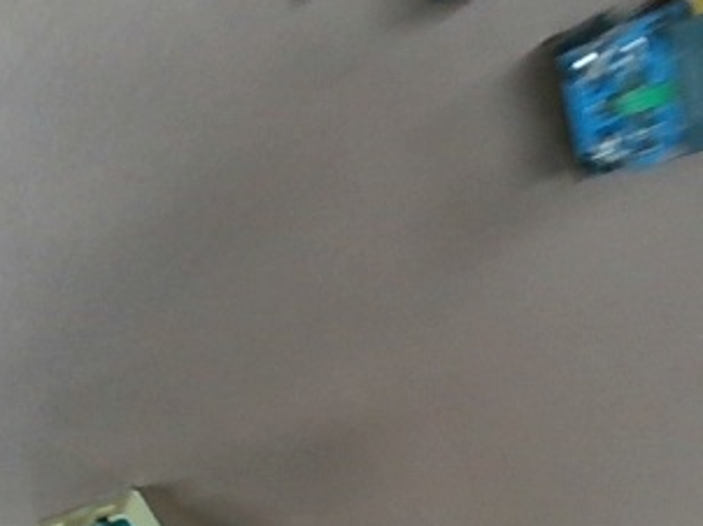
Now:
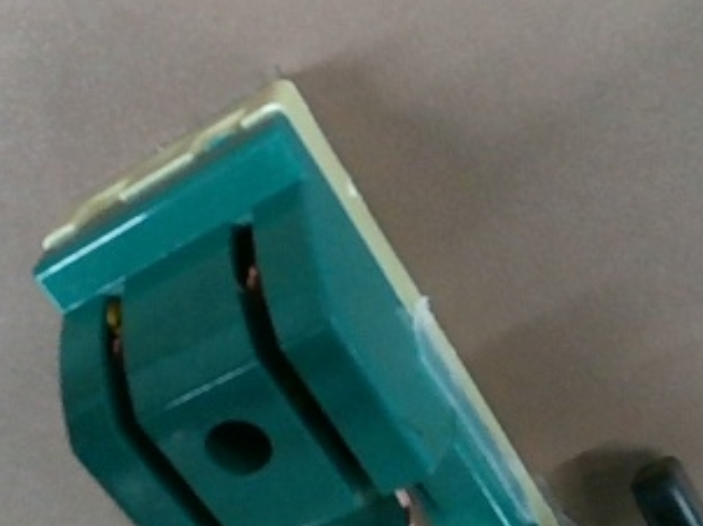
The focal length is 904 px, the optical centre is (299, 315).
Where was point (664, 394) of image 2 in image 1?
out of view
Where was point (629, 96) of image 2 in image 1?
[287, 513]
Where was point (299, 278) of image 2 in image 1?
out of view
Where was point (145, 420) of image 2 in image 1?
out of view
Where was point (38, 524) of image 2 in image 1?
out of view
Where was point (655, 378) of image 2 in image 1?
out of view
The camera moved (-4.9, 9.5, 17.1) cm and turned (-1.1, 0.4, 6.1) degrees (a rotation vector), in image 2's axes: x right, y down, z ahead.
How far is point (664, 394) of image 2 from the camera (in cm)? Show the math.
In image 1: out of view, so can't triangulate
Depth ≈ 16.0 cm
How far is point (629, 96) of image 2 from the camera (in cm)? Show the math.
In image 1: (287, 513)
Lens distortion: small
With the camera's turn undone = (287, 513) rotated by (1.1, -0.4, -6.1) degrees = (301, 495)
Parallax in y = 495 - 96 = 399 px
Pixels from centre = 495 - 315 = 180 px
Depth = (focal length × move down - pixels from centre × move ahead) / parallax = (904 × 9.5 - 180 × 17.1) / 399 = (8588 - 3078) / 399 = 5510 / 399 = 13.8 cm
